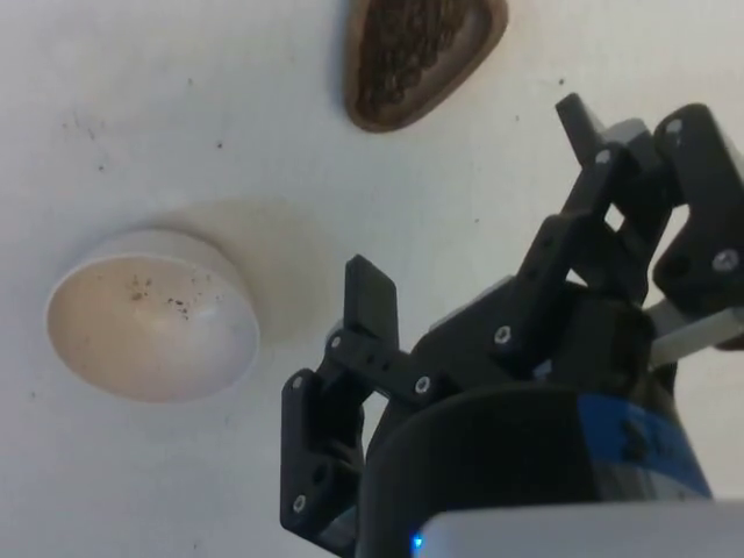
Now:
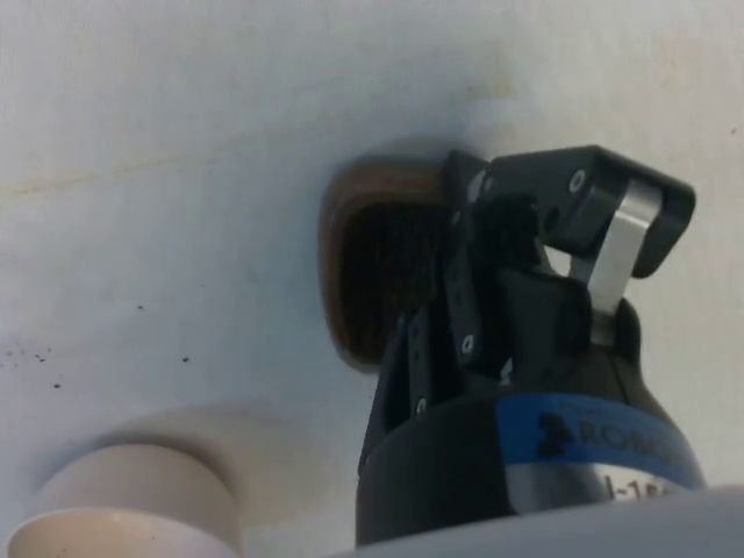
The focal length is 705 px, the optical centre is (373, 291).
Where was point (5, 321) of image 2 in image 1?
[68, 88]
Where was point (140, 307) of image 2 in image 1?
[190, 80]
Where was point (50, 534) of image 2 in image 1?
[76, 315]
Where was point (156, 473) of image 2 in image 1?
[187, 245]
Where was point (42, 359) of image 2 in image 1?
[93, 136]
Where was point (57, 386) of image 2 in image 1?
[101, 168]
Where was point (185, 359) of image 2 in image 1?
[219, 145]
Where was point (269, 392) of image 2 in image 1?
[286, 187]
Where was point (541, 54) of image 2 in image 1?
out of view
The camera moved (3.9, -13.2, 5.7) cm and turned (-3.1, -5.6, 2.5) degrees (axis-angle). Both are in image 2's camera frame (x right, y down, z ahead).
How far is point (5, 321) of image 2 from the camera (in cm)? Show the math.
Same point in image 1: (68, 88)
Lens distortion: small
Without the rotation = (68, 88) rotated by (3.1, 5.6, -2.5) degrees = (133, 66)
Disparity in y = 66 - 321 = -255 px
Pixels from centre = 66 - 291 = -225 px
Depth = (focal length * move down - pixels from centre * move ahead) / disparity = (705 * (-13.2) - (-225) * 5.7) / (-255) = (-9306 - (-1282.5)) / (-255) = -8023.5 / (-255) = 31.5 cm
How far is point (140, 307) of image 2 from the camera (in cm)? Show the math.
Same point in image 1: (190, 80)
Lens distortion: small
Without the rotation = (190, 80) rotated by (3.1, 5.6, -2.5) degrees = (250, 49)
Disparity in y = 49 - 307 = -258 px
Pixels from centre = 49 - 291 = -242 px
Depth = (focal length * move down - pixels from centre * move ahead) / disparity = (705 * (-13.2) - (-242) * 5.7) / (-258) = (-9306 - (-1379.4)) / (-258) = -7926.6 / (-258) = 30.7 cm
